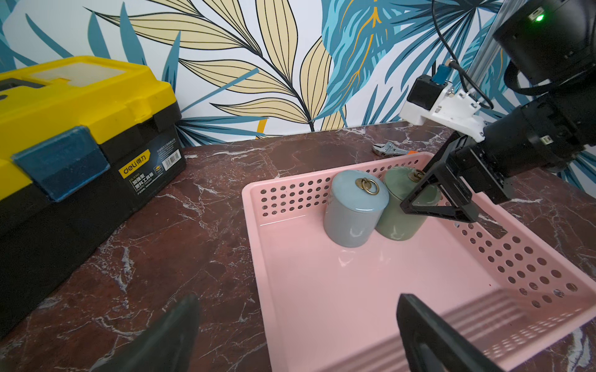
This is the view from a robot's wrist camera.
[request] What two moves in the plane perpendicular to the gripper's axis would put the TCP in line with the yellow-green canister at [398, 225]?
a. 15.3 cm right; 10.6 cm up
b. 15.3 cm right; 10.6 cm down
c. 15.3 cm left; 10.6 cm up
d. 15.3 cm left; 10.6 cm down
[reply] b. 15.3 cm right; 10.6 cm down
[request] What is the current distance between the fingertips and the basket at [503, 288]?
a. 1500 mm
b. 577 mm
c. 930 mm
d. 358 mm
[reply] d. 358 mm
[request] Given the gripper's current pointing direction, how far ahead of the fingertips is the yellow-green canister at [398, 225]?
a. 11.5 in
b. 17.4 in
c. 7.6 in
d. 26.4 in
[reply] c. 7.6 in
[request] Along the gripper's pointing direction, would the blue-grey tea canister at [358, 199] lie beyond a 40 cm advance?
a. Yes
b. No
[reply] b. No
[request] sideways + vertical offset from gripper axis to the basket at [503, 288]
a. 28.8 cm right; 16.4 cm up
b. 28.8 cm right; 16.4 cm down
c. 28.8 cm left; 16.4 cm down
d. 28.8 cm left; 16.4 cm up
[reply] b. 28.8 cm right; 16.4 cm down
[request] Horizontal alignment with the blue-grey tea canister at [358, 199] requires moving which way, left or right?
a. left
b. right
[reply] b. right
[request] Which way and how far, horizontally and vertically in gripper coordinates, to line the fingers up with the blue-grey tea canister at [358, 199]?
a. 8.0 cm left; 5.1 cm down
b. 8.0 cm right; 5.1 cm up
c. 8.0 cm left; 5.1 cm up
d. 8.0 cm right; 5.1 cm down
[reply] d. 8.0 cm right; 5.1 cm down
